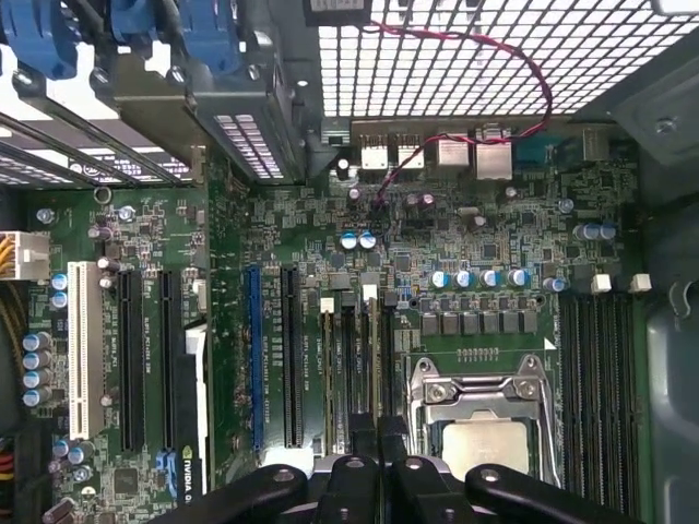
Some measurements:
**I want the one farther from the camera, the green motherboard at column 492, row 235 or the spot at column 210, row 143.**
The green motherboard at column 492, row 235 is deeper.

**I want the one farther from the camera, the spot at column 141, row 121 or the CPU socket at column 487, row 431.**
The CPU socket at column 487, row 431 is deeper.

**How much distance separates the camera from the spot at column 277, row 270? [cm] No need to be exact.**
22 centimeters.

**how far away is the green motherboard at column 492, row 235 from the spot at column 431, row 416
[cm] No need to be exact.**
They're about 10 centimeters apart.

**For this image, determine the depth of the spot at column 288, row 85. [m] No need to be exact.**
Estimated at 0.15 meters.

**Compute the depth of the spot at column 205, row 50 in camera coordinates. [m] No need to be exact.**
Around 0.10 meters.

